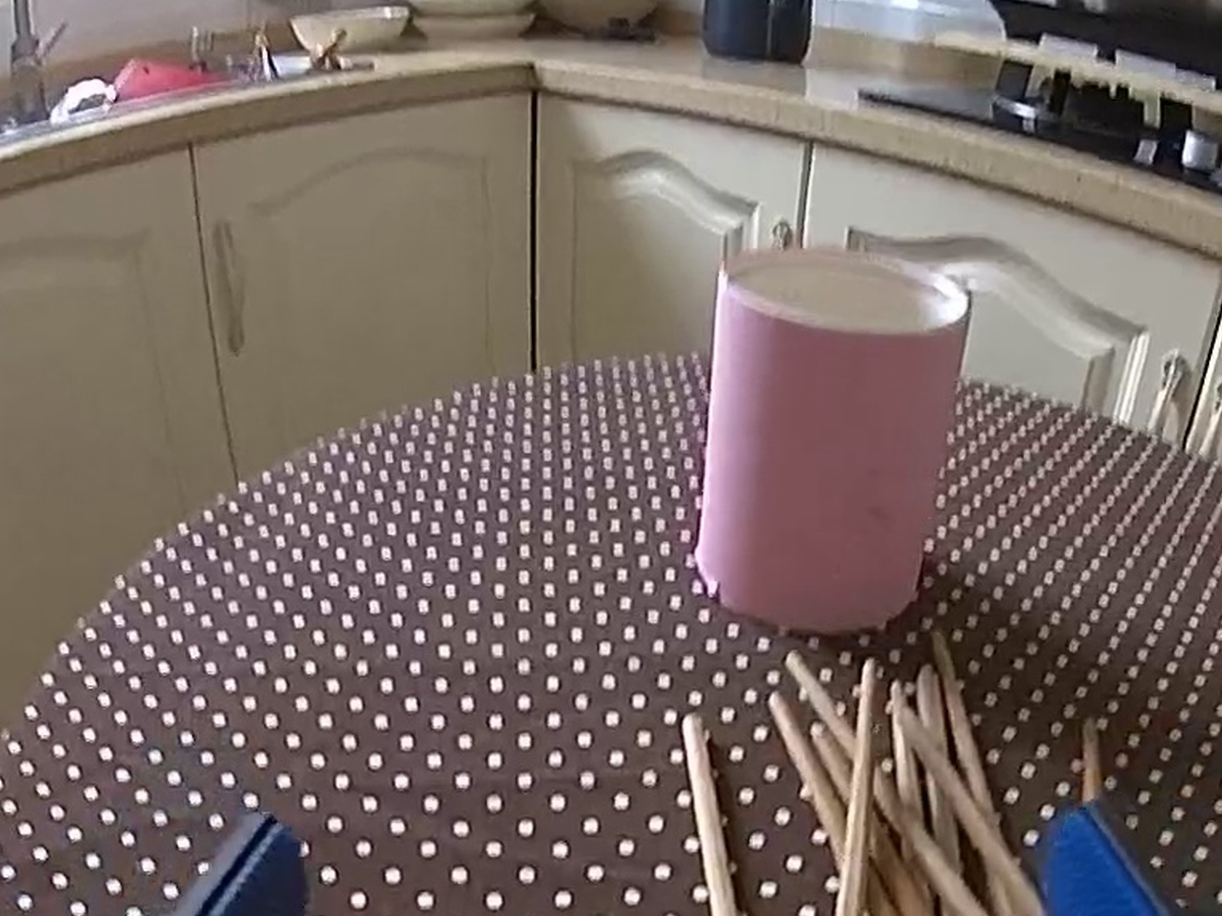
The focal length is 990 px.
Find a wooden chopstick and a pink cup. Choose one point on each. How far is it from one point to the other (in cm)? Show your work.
Wooden chopstick: pixel (694, 734), depth ≈ 28.4 cm
Pink cup: pixel (836, 349), depth ≈ 27.8 cm
Offset across the image ≈ 11.9 cm
Depth offset = 28.4 - 27.8 = 0.6 cm
Distance = √(offset across the image² + depth offset²) = √(11.9² + 0.6²) = 11.9 cm
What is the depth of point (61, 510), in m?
0.867
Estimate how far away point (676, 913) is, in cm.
23.6
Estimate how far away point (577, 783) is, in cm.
27.2
